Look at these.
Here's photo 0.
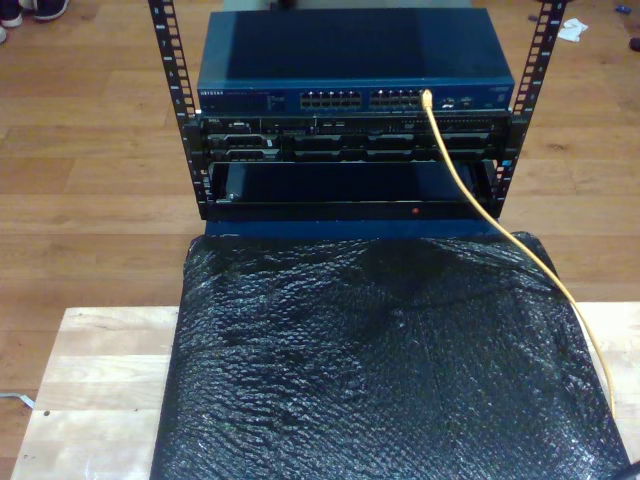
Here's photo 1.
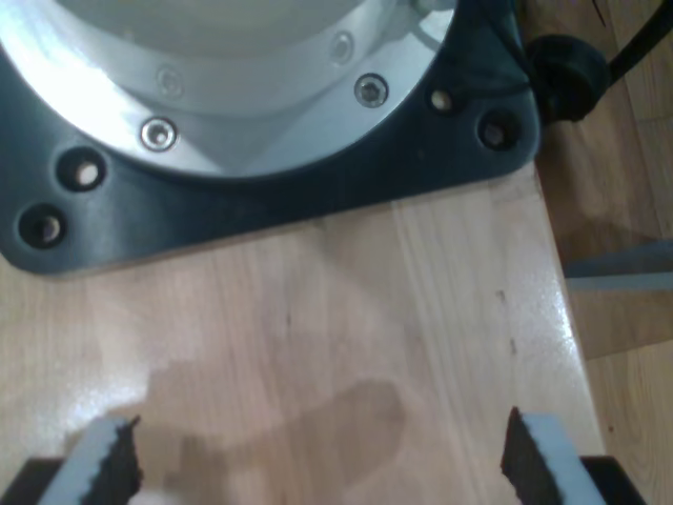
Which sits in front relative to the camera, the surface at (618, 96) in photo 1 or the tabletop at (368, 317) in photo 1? tabletop at (368, 317) in photo 1
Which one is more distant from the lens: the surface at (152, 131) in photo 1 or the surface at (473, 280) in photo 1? surface at (473, 280) in photo 1
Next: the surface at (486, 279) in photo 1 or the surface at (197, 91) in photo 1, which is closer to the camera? surface at (197, 91) in photo 1
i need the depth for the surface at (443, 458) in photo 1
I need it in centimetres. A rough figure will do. 18
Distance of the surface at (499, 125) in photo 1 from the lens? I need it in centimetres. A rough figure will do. 18
